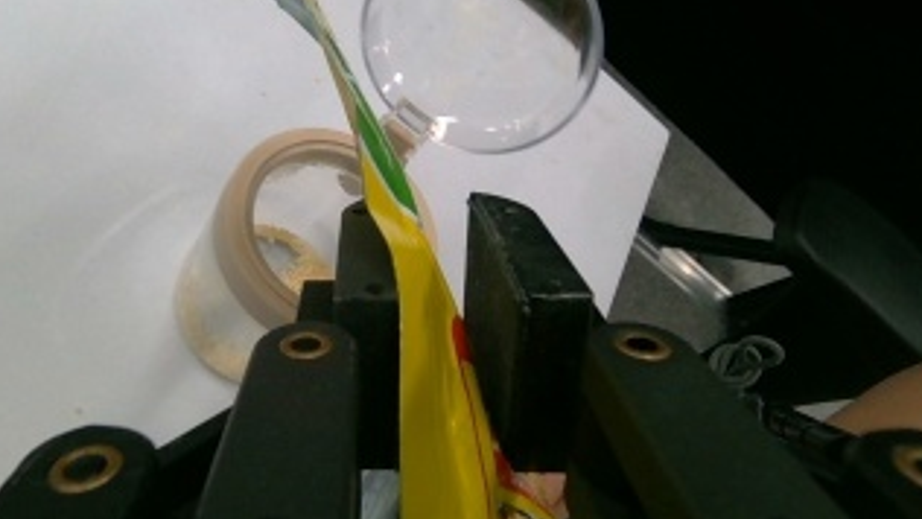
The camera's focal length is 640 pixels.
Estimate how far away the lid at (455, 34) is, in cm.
20.6
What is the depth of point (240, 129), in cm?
32.9
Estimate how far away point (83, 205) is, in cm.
28.1
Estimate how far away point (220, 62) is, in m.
0.338
